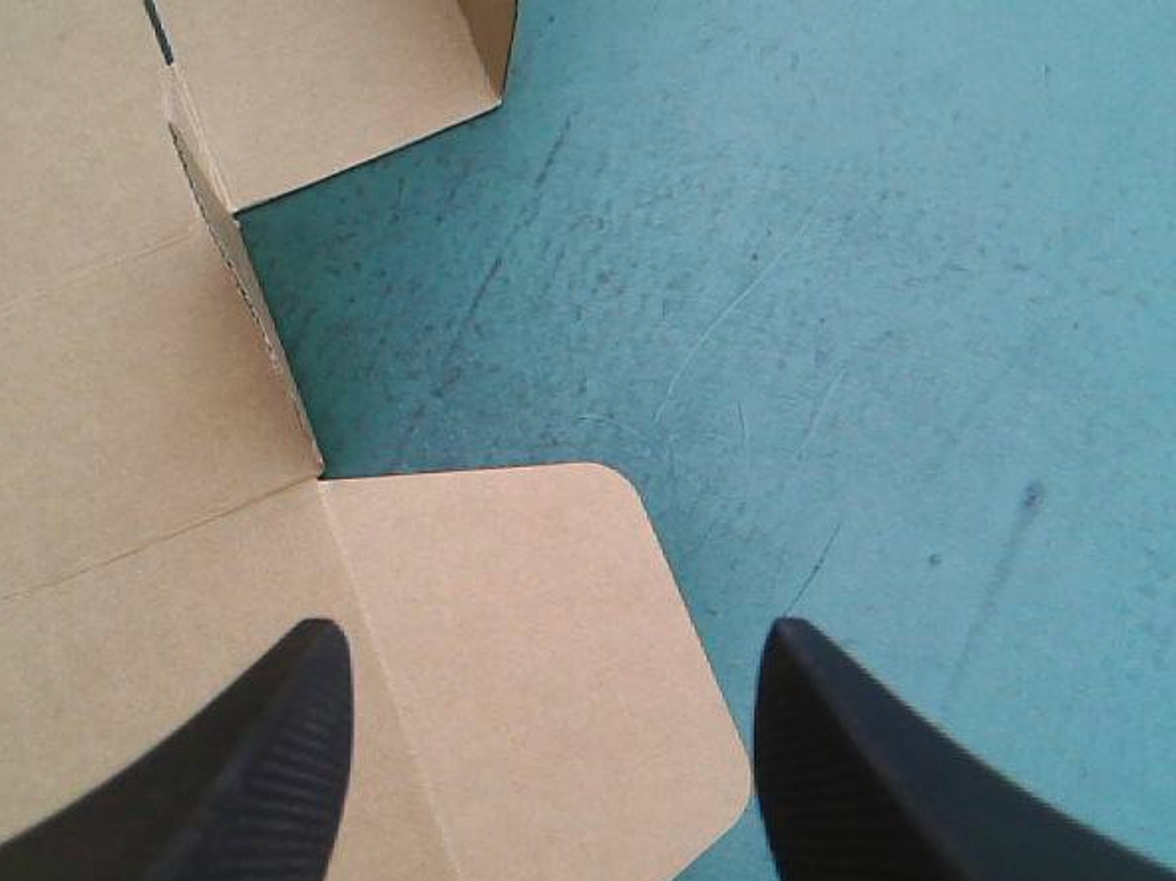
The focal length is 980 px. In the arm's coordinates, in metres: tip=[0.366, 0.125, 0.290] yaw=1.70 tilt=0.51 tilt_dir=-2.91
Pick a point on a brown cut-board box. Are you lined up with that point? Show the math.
Brown cut-board box: pixel (122, 518)
Spot straight below the gripper: (573, 619)
Error right in the image ≈ -0.154 m
Error up in the image ≈ 0.032 m
Image right, in the arm's axes = (cos(yaw), sin(yaw)) = (cos(1.70), sin(1.70)) = (-0.129, 0.992)
Image up, in the arm's axes = (-sin(yaw), cos(yaw)) = (-0.992, -0.129)
Move = error right · image right + error up · image up = -0.154 · (-0.129, 0.992) + 0.032 · (-0.992, -0.129) = (-0.012, -0.157) m
Goal = tip + move = (0.366, 0.125) + (-0.012, -0.157) = (0.354, -0.032) m
Length of the move = √((-0.012)² + (-0.157)²) = 0.157 m
Lined up (within 0.02 m)? 0.157 ≥ 0.02, so no
